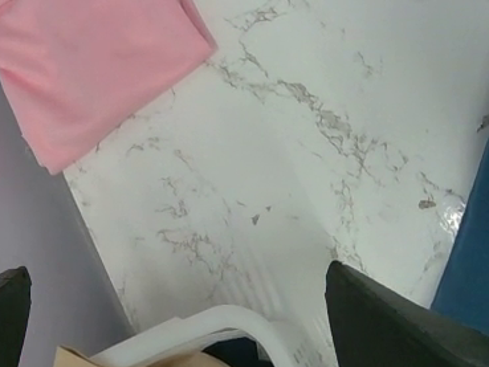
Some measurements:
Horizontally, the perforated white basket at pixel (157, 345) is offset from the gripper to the left.
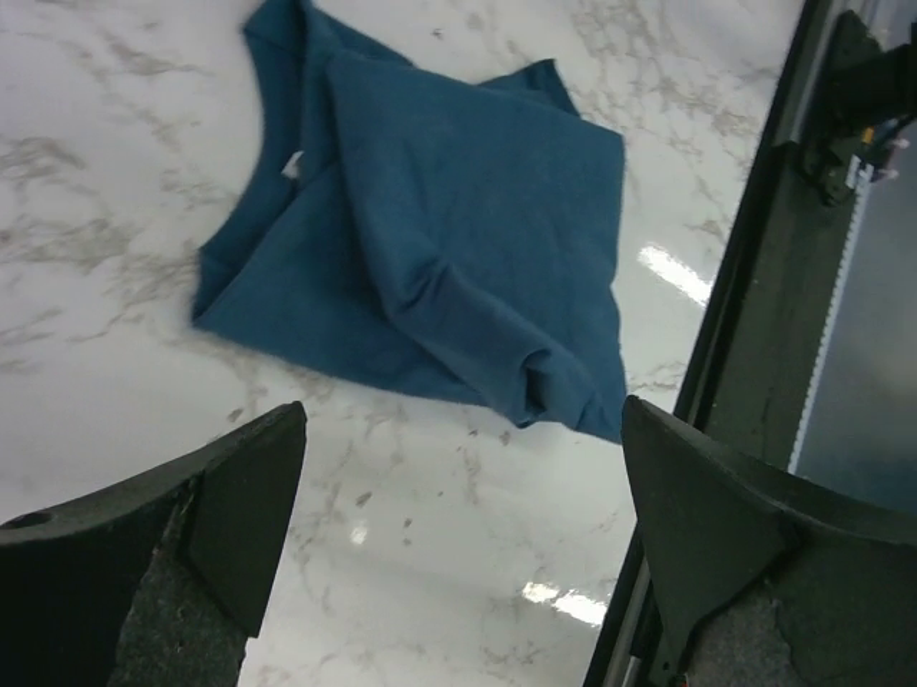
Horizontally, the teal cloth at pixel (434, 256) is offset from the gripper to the left.
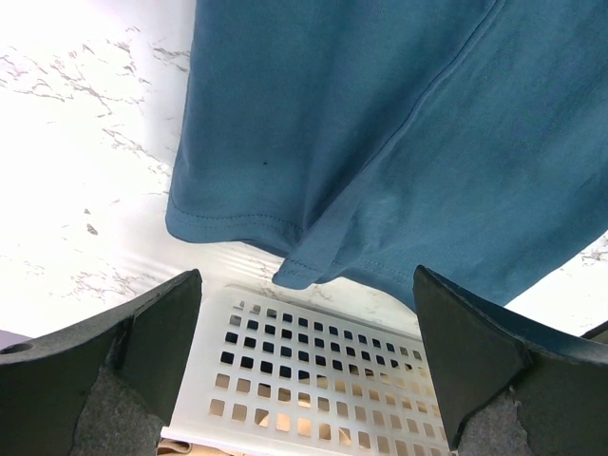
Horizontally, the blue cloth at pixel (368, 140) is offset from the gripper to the right.
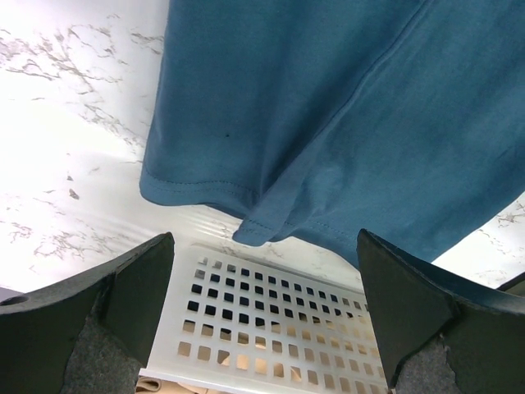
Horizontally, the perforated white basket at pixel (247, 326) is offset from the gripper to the left.
